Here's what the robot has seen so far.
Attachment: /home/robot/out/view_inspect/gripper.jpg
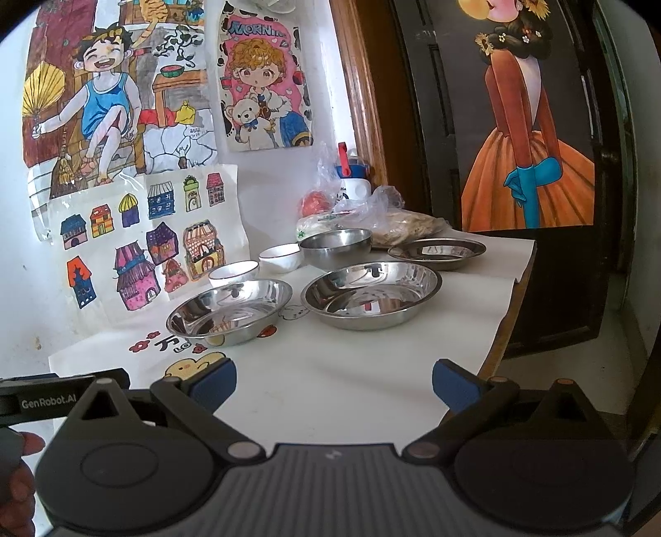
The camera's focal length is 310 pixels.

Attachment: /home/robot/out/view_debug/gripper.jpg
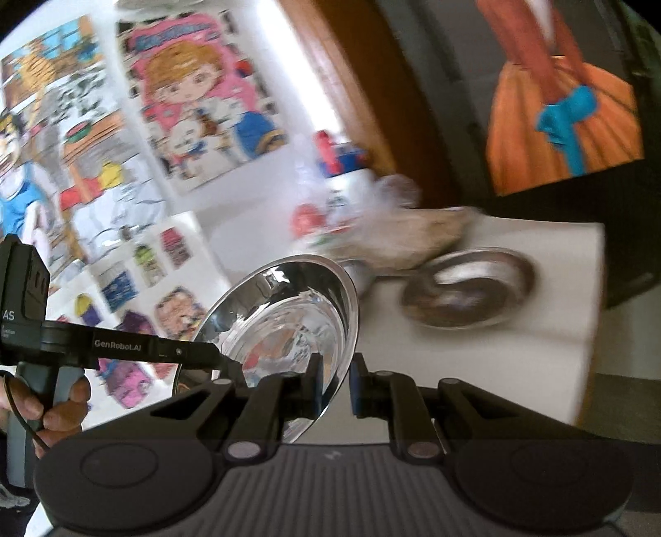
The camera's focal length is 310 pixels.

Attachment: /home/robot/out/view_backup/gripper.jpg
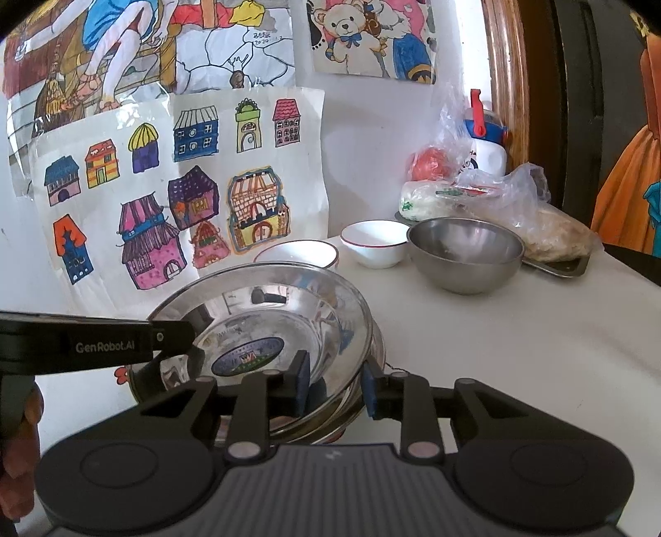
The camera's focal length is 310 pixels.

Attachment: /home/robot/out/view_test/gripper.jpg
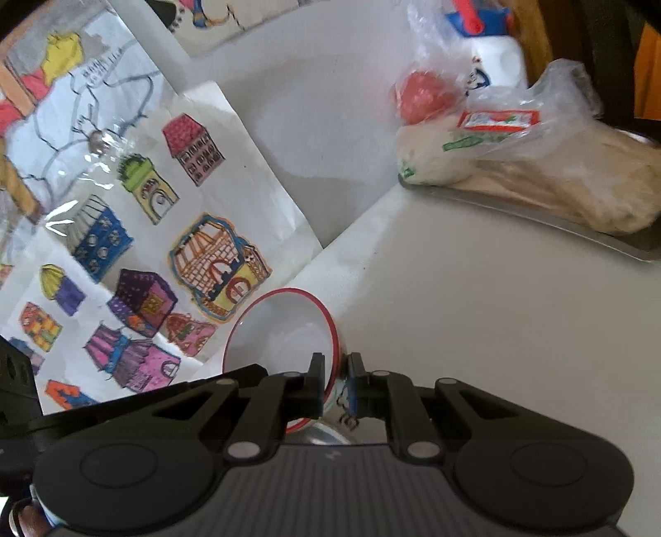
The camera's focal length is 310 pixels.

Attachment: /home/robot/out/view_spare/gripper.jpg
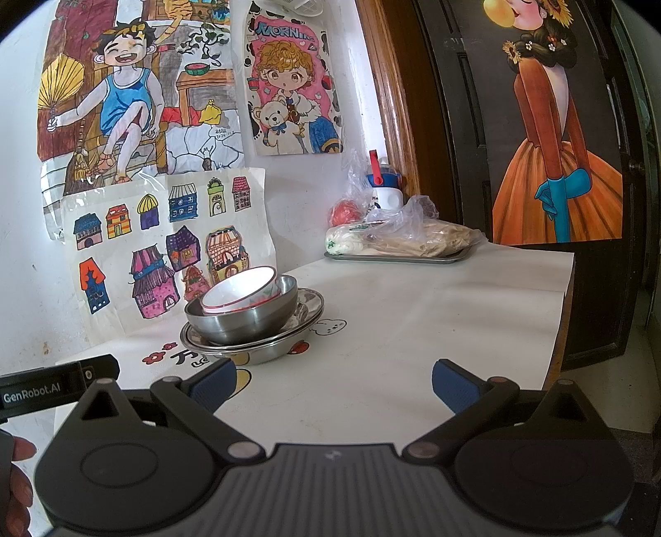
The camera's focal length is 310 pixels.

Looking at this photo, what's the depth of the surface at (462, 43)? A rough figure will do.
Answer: That's 68 centimeters.
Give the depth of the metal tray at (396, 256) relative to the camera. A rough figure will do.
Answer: That's 56 centimeters.
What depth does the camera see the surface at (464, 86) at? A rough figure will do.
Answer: Estimated at 74 centimeters.
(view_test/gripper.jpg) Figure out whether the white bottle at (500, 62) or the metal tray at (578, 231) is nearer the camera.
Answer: That would be the metal tray.
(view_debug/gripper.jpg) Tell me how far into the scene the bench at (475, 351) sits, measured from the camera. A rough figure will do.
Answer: It's 25 centimeters away.
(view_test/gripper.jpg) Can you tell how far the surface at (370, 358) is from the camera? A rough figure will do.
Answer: Roughly 24 centimeters.
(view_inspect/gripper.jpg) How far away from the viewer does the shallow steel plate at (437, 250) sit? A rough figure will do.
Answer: Maybe 52 centimeters.
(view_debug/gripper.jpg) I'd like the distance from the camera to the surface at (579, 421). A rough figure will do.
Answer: About 15 centimeters from the camera.
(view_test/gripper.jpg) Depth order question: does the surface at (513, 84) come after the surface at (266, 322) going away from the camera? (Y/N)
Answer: Y
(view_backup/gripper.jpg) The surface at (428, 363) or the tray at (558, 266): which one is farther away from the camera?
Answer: Looks like the tray at (558, 266).
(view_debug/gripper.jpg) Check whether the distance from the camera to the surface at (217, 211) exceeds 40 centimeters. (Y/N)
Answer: Y
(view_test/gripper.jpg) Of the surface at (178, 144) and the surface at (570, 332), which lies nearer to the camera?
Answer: Pretty sure it's the surface at (570, 332).
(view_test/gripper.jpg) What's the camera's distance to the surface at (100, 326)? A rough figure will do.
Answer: The surface at (100, 326) sits about 24 centimeters away.
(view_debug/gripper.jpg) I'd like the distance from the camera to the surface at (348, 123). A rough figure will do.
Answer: Around 55 centimeters.
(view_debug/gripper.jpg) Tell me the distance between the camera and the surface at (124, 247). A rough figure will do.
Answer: Approximately 39 centimeters.
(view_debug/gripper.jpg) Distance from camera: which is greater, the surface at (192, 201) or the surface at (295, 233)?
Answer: I'd go with the surface at (295, 233).
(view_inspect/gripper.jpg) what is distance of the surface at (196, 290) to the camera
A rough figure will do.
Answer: That's 54 centimeters.
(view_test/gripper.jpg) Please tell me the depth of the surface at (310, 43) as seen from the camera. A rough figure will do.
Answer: It's roughly 23 centimeters from the lens.
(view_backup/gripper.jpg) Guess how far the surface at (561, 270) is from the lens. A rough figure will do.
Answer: Estimated at 29 centimeters.
